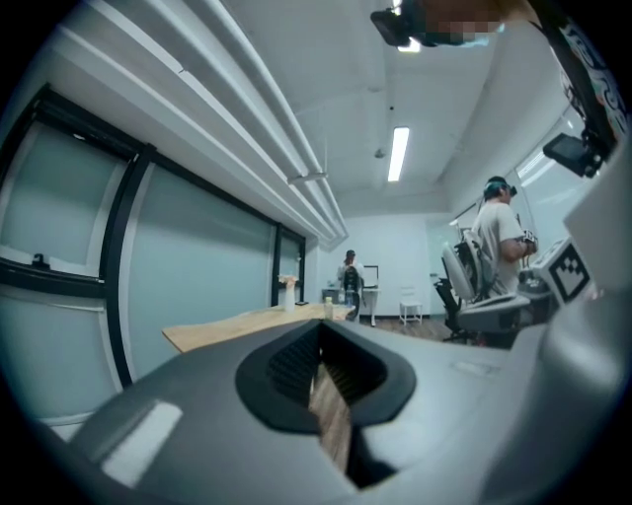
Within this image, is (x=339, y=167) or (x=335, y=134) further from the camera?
(x=339, y=167)

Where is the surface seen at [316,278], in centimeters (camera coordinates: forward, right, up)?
(284.9, -3.8, -58.7)

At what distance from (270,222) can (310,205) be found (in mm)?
670

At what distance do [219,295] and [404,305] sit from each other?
338.2 centimetres

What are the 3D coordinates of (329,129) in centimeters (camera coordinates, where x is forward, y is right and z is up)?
(209.4, 18.0, 198.3)

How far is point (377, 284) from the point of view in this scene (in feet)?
10.050

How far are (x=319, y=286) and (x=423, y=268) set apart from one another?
2.562m

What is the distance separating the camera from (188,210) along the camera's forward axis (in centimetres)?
94.4

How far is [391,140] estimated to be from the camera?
223.2cm

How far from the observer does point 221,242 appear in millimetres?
1274

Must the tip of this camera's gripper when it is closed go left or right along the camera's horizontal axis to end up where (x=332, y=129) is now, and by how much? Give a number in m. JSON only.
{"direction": "right", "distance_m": 0.222}

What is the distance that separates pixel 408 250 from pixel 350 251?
66.88 inches

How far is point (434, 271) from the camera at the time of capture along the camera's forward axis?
10.122 ft

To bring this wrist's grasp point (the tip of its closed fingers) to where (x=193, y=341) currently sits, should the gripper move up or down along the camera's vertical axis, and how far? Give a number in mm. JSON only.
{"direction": "down", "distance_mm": 370}

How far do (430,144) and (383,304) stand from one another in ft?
11.938

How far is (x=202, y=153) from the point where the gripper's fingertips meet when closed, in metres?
1.185

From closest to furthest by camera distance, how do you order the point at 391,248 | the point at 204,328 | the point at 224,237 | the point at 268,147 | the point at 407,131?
the point at 204,328 → the point at 268,147 → the point at 224,237 → the point at 407,131 → the point at 391,248

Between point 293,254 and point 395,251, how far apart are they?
250.0 cm

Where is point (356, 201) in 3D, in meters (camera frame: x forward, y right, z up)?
(4.033, 1.086, 1.325)

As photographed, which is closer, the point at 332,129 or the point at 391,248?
the point at 332,129

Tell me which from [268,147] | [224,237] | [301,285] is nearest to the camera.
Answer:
[268,147]

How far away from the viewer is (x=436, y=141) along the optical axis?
2039 millimetres

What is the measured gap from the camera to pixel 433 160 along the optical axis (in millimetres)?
2571

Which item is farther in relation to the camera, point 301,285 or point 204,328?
point 301,285

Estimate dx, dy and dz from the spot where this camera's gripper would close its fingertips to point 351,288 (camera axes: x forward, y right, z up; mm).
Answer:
(2391, 556, -643)

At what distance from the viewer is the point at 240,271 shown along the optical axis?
4.882 feet

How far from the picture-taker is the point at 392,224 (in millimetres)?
3635
